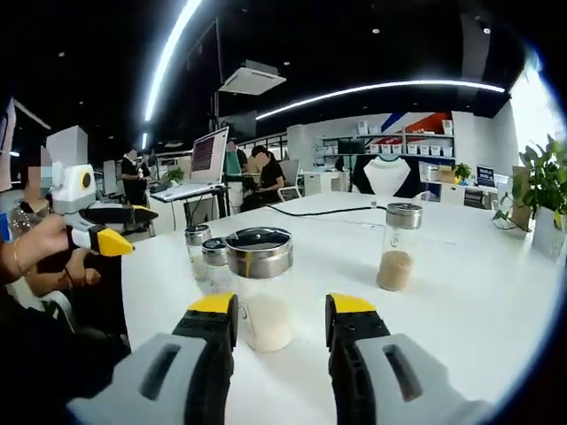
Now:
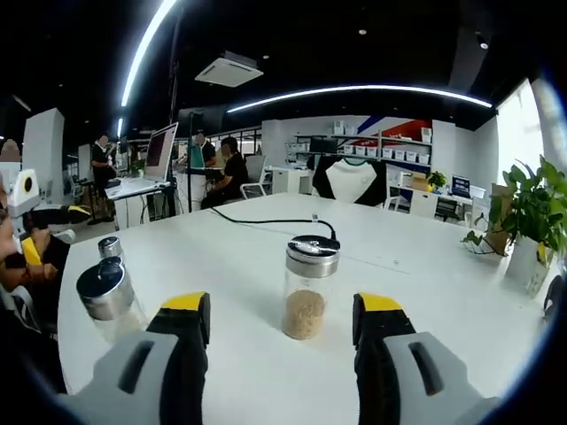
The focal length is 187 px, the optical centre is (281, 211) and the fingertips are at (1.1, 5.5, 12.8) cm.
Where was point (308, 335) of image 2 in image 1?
[400, 286]
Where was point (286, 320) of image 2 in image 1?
[382, 275]
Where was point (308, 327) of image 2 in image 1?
[402, 279]
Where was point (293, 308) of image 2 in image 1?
[388, 264]
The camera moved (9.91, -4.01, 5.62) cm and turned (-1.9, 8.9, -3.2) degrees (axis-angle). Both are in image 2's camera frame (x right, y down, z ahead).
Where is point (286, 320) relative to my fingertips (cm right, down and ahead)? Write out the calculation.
Same point in image 1: (382, 275)
Lens distortion: too large to triangulate
Depth: about 19.6 cm
Right of the camera: about 0.6 cm
Down from the camera: about 13.0 cm
Offset = (right, down, depth) - fingertips = (0.6, 13.0, 19.6) - (1.1, 5.5, 12.8) = (-0.5, 7.5, 6.8) cm
Between the fingers? no
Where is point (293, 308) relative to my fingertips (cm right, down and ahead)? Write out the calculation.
Same point in image 1: (388, 264)
Lens distortion: too large to triangulate
Depth: about 18.5 cm
Right of the camera: about 1.3 cm
Down from the camera: about 10.7 cm
Offset = (right, down, depth) - fingertips = (1.3, 10.7, 18.5) - (1.1, 5.5, 12.8) = (0.2, 5.2, 5.7) cm
Between the fingers? no
